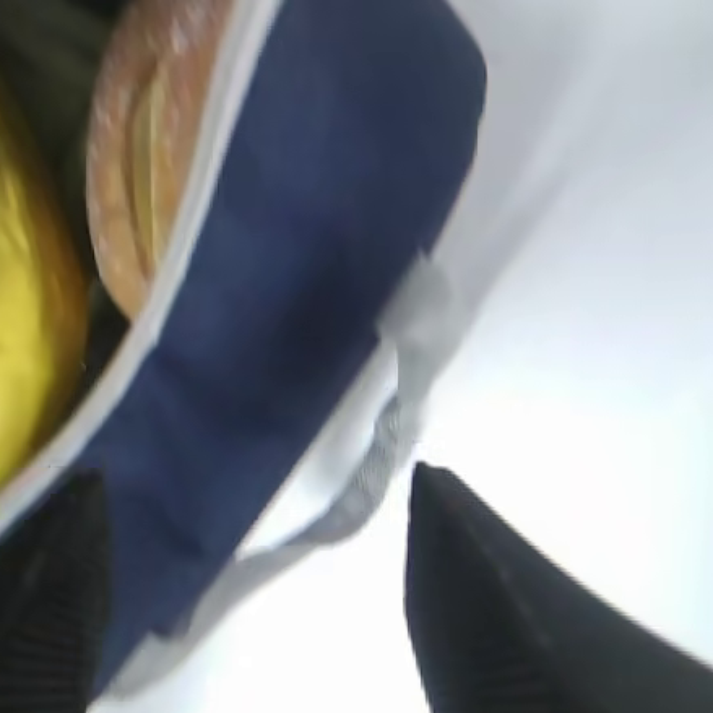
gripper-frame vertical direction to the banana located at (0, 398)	down
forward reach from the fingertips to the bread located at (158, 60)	13 cm
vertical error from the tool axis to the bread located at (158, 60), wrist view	up 6 cm
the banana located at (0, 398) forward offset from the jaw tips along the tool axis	11 cm
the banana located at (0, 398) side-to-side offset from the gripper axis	left 7 cm
